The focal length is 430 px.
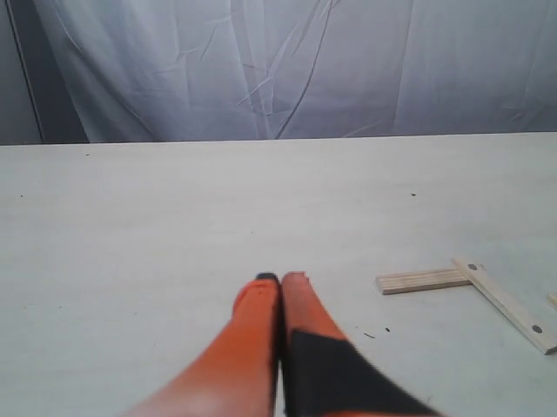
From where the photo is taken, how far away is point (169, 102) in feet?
2.677

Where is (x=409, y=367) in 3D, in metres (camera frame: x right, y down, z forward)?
(0.100, 0.134, 0.325)

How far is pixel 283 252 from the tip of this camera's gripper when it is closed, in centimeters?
32.5

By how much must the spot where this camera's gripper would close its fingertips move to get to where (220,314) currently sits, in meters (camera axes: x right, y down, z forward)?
(-0.050, 0.075, 0.247)

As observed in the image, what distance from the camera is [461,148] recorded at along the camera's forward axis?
691 mm

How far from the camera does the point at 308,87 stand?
2.589 ft

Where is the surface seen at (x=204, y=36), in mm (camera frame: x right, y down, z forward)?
(-123, -262, 737)

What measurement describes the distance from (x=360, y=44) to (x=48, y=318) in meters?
0.636

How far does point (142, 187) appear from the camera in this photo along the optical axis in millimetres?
552

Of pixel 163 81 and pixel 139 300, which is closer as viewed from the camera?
pixel 139 300

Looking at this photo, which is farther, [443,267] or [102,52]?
[102,52]

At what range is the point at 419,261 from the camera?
435mm

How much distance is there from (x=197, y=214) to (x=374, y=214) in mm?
209

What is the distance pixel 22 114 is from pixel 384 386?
0.966 meters

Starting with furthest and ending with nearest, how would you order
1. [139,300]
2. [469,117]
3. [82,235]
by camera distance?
1. [469,117]
2. [82,235]
3. [139,300]

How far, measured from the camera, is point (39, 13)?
30.56 inches

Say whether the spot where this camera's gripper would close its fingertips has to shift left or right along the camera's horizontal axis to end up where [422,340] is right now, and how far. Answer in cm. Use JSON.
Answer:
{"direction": "right", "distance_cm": 11.5}

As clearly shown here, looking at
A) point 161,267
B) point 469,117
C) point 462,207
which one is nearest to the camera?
point 161,267

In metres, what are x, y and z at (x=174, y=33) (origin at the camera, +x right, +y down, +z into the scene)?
(-0.175, -0.266, 0.736)

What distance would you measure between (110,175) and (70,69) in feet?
1.292

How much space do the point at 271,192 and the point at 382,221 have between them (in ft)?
0.472

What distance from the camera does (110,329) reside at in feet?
1.148

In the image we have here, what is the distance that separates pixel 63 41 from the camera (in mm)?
803

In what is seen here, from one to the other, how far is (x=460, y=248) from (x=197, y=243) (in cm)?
27.9

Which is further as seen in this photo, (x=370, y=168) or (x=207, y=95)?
(x=207, y=95)

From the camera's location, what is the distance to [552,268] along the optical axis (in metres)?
0.431

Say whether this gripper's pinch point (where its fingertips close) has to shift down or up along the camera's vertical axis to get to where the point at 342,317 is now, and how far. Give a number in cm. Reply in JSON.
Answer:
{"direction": "down", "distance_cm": 7.8}
